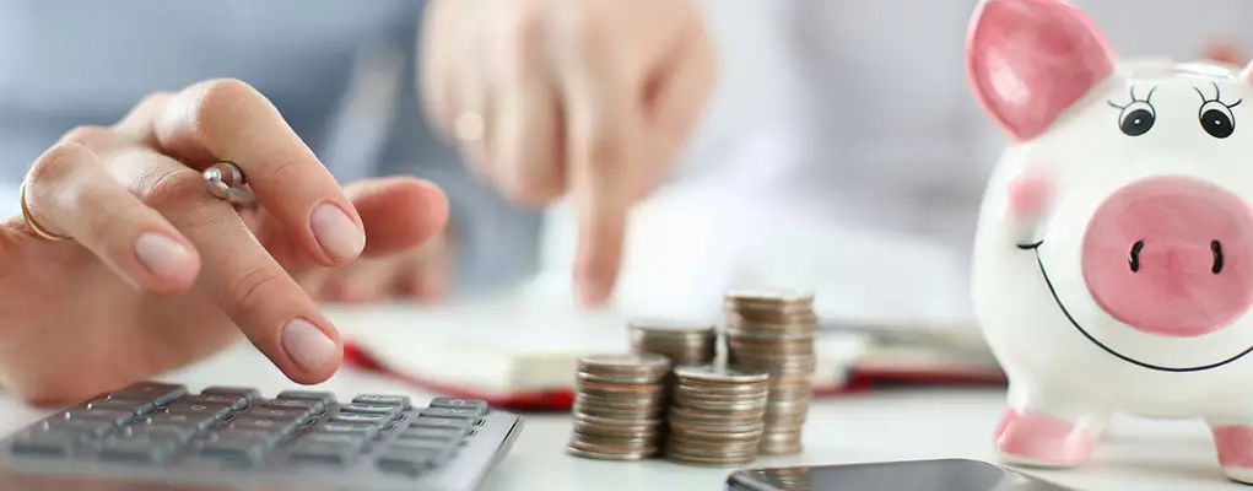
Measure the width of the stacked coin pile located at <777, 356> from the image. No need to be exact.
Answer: To fit around the stacked coin pile located at <777, 356>, the fingers should spread 1 inch.
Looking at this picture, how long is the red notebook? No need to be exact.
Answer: The object referred to as the red notebook is roughly 9 inches long.
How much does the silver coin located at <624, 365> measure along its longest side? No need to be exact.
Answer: A ruler laid along the silver coin located at <624, 365> would read about 1 inch.
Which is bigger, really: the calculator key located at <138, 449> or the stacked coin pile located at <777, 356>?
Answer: Looking at the calculator key located at <138, 449> and the stacked coin pile located at <777, 356>, the one that is larger in reality is the stacked coin pile.
